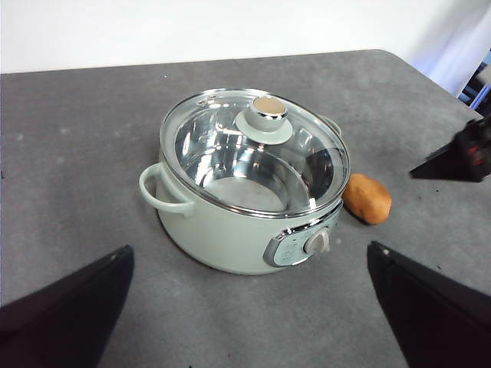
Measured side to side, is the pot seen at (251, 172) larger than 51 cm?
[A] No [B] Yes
[A] No
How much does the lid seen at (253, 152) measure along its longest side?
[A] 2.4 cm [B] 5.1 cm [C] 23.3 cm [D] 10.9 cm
[C] 23.3 cm
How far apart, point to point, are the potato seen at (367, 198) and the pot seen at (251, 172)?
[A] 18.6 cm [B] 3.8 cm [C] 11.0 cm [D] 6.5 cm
[A] 18.6 cm
